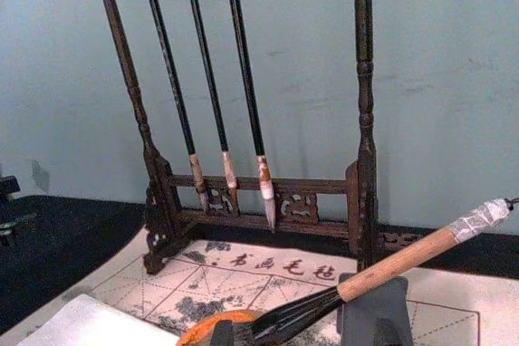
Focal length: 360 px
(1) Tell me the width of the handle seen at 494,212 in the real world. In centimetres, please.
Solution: I'd say 1.3 cm.
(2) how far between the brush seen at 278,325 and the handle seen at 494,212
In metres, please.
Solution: Best guess: 0.159 m.
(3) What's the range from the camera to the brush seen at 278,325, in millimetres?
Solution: The depth is 258 mm.
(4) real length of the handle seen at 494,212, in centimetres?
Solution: I'd put the handle seen at 494,212 at 11.6 cm.
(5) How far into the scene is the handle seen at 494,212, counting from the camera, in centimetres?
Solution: Approximately 20.5 cm.
